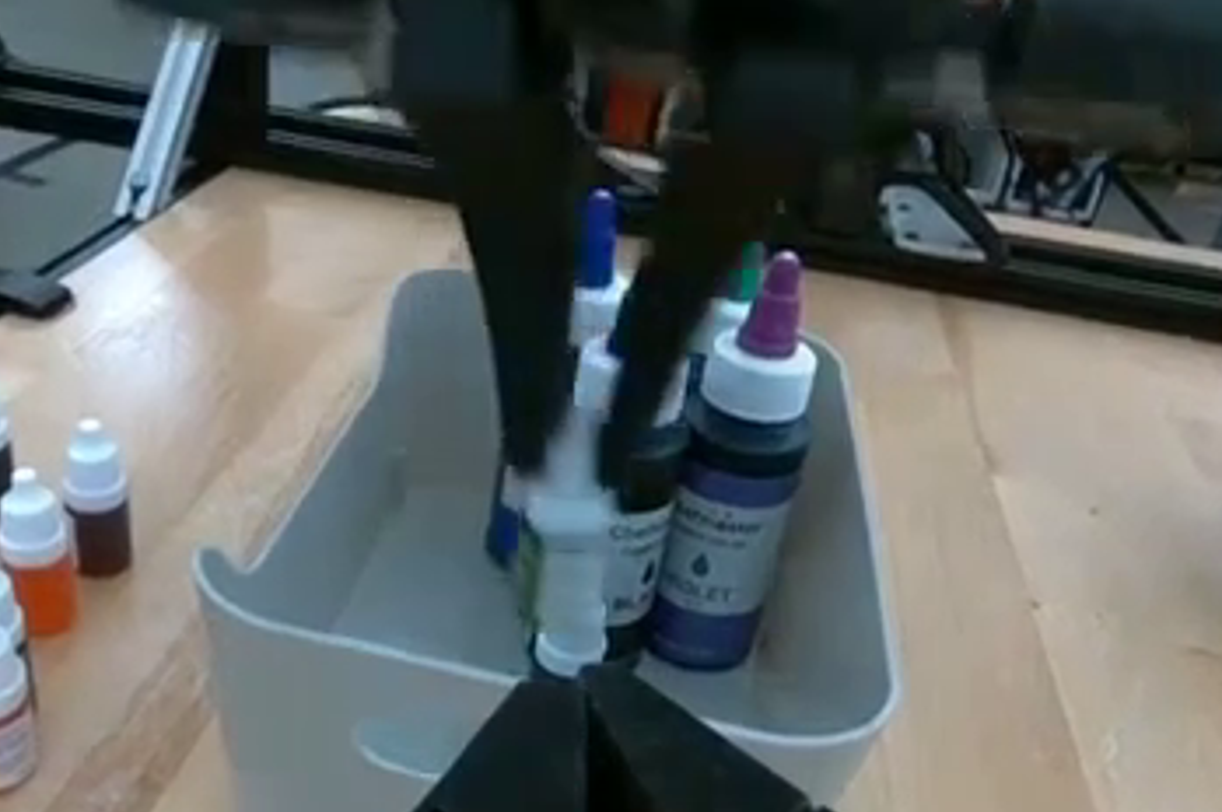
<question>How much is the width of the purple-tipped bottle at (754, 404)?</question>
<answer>about 29 millimeters</answer>
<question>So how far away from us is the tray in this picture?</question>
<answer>about 341 millimeters</answer>
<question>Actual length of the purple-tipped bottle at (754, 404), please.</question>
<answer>about 119 millimeters</answer>
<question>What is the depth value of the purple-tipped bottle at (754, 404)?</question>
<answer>about 284 millimeters</answer>
